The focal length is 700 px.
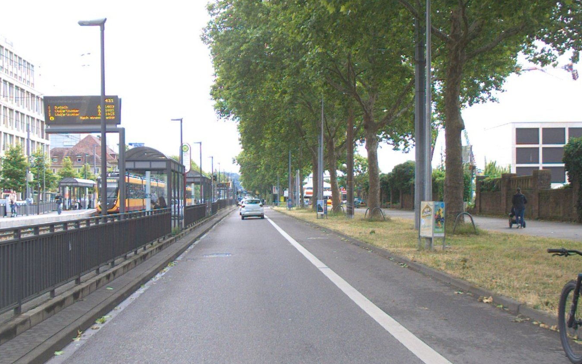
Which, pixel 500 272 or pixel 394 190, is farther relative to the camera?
pixel 394 190

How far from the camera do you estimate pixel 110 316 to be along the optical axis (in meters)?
9.30

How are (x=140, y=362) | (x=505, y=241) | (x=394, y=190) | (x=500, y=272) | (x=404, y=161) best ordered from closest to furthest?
(x=140, y=362)
(x=500, y=272)
(x=505, y=241)
(x=404, y=161)
(x=394, y=190)

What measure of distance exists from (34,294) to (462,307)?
5.68 meters

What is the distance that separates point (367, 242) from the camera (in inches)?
830

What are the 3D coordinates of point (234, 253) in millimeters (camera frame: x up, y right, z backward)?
(-1920, -1602, -19682)

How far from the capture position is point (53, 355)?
265 inches

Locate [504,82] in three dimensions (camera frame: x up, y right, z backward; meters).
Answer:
(5.52, 12.48, -41.82)

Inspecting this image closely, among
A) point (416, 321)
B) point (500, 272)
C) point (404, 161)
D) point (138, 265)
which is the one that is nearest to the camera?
point (416, 321)

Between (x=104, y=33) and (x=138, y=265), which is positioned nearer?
(x=104, y=33)

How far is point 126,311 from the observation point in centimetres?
975

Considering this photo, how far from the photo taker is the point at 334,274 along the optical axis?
1376cm

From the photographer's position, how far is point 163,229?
69.3ft

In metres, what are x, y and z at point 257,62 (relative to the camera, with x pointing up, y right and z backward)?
(5.64, -1.66, -34.86)

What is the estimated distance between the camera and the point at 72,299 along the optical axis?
371 inches

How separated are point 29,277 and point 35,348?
1.62 m

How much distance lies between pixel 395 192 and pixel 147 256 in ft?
199

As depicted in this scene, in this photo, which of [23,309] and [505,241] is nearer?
[23,309]

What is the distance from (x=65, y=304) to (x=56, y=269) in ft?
1.51

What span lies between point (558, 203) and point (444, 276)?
25.2 m

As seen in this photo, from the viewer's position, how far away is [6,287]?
7.23 m

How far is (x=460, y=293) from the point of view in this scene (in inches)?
436

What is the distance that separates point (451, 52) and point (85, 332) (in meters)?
19.2
